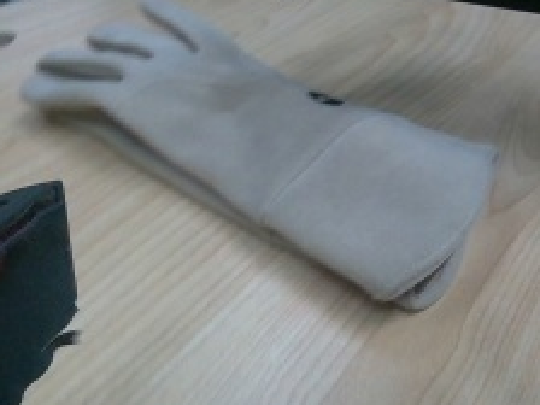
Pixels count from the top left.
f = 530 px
From where this photo was taken, how far away is the cuff? Use cm. No need to be exact.
18
To pick up the cuff, how wide is it across? Use cm. No need to be exact.
6
